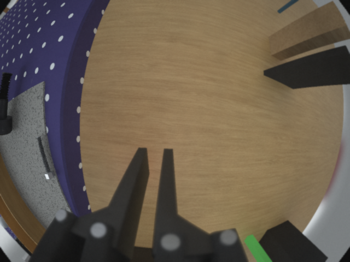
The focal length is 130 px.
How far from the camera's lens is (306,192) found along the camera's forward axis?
3.935 ft

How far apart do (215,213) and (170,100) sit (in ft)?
3.51

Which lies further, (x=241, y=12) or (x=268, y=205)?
(x=268, y=205)

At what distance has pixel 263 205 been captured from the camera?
107.8cm

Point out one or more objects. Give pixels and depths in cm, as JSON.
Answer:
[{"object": "bolt", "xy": [49, 172], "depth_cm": 6.8}]

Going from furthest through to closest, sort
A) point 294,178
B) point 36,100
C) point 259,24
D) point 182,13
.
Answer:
point 294,178
point 259,24
point 182,13
point 36,100

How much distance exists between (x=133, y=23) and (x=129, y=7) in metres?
0.23

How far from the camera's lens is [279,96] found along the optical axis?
35.90 inches

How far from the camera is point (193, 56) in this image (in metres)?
0.81

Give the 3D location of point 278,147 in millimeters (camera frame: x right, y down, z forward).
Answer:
(1005, 156, 980)

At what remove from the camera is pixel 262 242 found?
1.15 m

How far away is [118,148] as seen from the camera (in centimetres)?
85.7

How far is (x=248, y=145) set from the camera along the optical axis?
0.94 m

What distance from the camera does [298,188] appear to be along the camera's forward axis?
1142 mm

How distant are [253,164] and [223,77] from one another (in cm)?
76.9

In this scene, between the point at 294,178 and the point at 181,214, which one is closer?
the point at 181,214

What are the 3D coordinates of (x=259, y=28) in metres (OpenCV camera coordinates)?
(0.825, -1.013, 0.804)

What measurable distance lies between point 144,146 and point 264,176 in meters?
1.13
